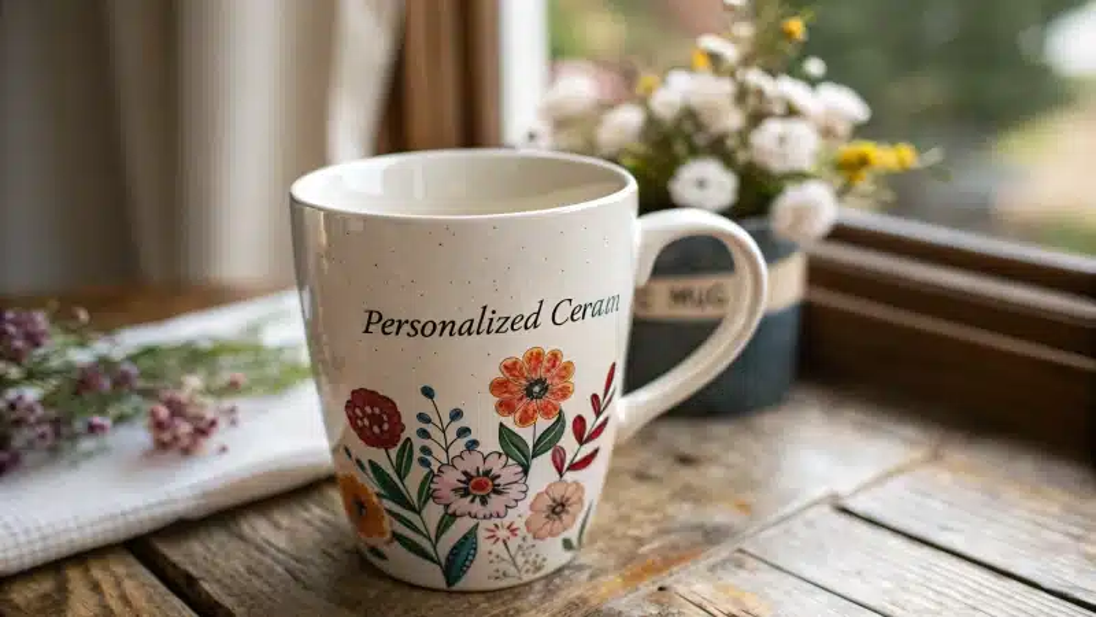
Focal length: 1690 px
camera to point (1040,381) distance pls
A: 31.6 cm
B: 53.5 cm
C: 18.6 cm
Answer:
B
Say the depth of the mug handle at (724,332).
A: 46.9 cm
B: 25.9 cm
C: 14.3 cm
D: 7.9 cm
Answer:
A
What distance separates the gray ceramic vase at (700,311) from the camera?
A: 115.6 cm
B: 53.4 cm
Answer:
B
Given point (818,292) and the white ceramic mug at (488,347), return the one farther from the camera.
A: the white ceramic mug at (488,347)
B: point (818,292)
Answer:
B
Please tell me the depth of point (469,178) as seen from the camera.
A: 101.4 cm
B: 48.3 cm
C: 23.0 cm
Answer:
B
